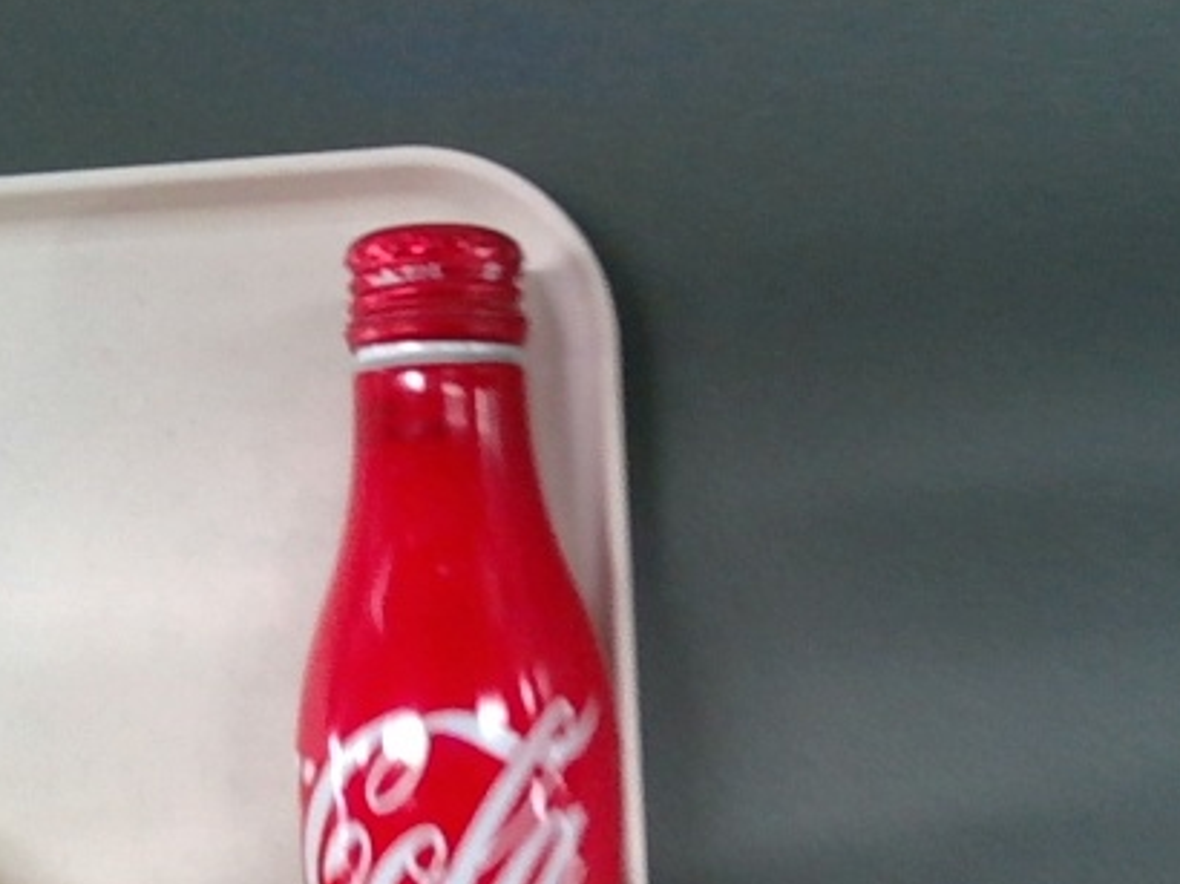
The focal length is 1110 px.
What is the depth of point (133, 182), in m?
0.20
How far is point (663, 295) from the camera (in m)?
0.21
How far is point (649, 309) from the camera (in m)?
0.21
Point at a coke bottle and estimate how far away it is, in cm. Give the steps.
Location: (459, 842)
Opposite edges: (300, 759), (619, 743)
Size in the image = sqrt((619 - 300)**2 + (759 - 743)**2) = 319 px
True size ~ 5.0 cm
Distance = focal length * true size / size in the image = 1110 * 5.0 / 319 = 17.4 cm
